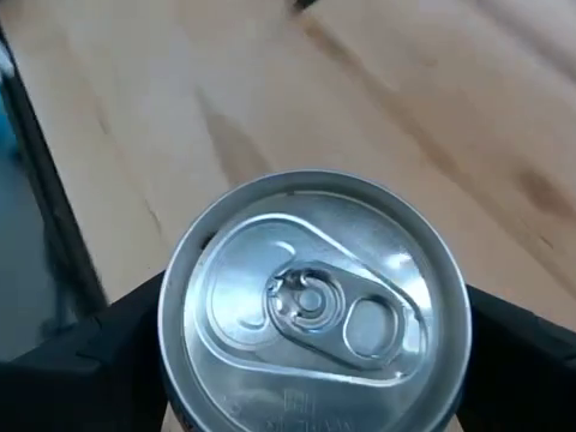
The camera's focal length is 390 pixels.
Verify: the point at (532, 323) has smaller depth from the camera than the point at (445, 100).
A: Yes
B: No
A
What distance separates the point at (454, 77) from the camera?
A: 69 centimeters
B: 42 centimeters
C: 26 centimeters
C
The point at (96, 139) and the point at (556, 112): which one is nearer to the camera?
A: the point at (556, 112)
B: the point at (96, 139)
A
